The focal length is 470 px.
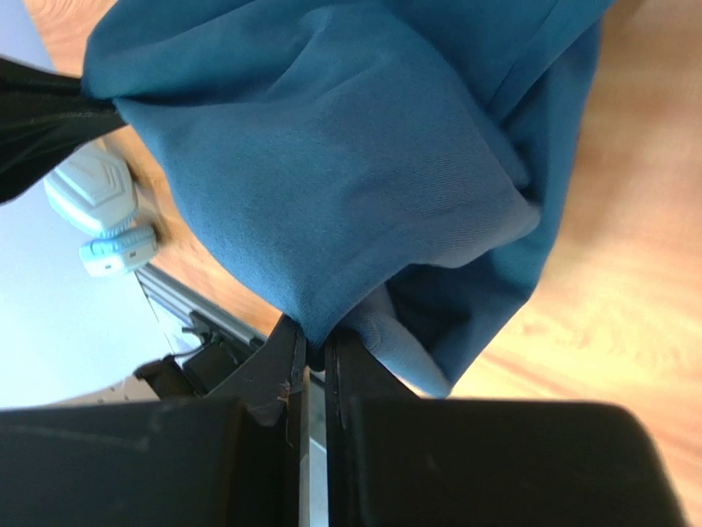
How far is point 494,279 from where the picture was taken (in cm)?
22.5

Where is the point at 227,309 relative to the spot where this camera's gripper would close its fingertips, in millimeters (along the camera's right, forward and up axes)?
(-143, 428, -41)

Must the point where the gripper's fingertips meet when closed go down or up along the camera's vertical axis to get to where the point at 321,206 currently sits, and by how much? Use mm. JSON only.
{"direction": "up", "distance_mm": 33}

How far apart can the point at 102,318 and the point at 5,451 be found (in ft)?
2.85

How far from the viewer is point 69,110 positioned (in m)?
0.20

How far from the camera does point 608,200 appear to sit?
0.20 m

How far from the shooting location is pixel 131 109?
0.653 feet

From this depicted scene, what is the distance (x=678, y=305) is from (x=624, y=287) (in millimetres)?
20

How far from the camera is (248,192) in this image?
0.14 meters

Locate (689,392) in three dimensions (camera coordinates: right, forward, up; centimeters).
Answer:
(14.9, 21.6, -5.7)

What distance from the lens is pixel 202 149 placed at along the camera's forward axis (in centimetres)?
15.6

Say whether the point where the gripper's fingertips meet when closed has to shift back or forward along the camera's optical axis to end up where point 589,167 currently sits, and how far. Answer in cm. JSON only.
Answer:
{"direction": "forward", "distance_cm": 4.6}

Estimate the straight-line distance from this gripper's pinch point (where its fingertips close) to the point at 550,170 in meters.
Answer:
0.11

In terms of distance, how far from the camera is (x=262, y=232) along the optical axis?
132mm

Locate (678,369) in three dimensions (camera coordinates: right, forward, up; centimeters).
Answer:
(14.3, 21.4, -4.7)

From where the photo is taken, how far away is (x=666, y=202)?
0.598ft

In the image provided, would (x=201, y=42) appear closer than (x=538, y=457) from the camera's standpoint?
No

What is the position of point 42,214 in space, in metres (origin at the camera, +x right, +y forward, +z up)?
(-0.465, 0.678, 0.073)

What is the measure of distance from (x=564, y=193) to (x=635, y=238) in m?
0.04

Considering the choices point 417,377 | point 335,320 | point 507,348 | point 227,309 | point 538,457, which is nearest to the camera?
point 538,457

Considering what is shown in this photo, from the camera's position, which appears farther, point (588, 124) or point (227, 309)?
point (227, 309)

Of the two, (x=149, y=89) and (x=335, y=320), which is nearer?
(x=335, y=320)

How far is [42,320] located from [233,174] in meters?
0.74

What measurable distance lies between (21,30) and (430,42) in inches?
26.48

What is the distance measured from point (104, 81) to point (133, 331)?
735 millimetres

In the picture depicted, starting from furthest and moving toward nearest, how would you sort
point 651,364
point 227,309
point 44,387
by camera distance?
point 44,387, point 227,309, point 651,364

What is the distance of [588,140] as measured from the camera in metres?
0.19
